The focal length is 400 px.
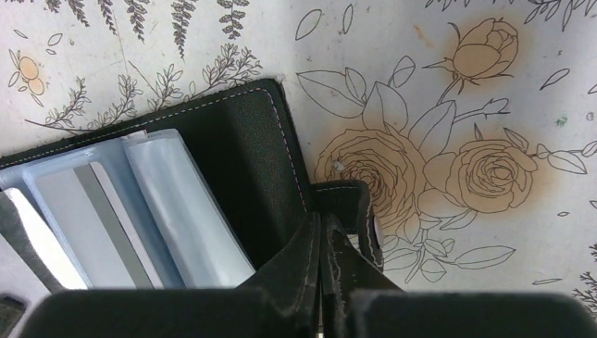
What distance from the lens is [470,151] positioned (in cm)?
12.7

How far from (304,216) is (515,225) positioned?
2.91 inches

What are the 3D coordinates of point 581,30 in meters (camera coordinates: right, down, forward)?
(0.079, -0.039, 0.106)

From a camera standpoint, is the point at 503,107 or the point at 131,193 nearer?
the point at 503,107

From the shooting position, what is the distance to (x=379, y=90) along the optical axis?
13.1 cm

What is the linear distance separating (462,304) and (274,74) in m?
0.120

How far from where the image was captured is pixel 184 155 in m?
0.156

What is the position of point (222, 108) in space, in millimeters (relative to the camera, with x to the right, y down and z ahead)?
(-28, -22, 150)

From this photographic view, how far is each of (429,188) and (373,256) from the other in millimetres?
33

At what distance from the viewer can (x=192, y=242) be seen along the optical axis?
164mm

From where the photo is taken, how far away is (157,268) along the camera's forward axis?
175mm

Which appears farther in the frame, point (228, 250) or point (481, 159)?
point (228, 250)

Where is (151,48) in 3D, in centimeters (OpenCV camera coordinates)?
(-5.5, -4.5, 15.5)

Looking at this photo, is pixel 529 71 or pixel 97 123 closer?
pixel 529 71

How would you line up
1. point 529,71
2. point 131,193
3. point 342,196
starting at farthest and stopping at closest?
point 131,193 > point 342,196 > point 529,71

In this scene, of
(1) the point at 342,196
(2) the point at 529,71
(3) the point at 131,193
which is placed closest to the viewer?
(2) the point at 529,71

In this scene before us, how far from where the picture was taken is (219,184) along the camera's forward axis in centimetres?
15.9

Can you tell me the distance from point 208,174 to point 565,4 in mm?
130

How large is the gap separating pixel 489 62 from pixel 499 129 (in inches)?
0.82

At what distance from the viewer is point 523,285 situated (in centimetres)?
13.5

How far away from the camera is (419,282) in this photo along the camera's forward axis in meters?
0.149

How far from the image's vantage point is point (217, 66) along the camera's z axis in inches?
5.82

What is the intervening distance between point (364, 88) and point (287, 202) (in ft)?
0.168
